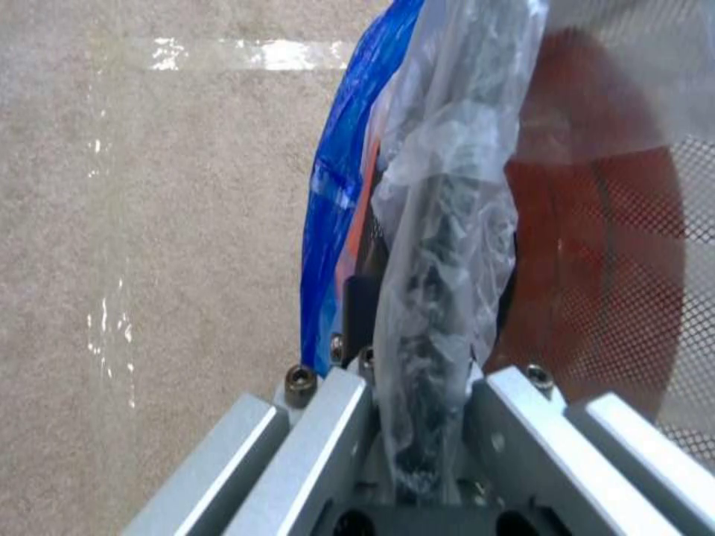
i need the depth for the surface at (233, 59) about 53.8 centimetres
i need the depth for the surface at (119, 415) about 38.2 centimetres
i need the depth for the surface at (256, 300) about 45.2 centimetres
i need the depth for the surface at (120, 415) about 38.2 centimetres
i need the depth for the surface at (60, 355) about 38.3 centimetres
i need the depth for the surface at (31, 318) about 38.5 centimetres
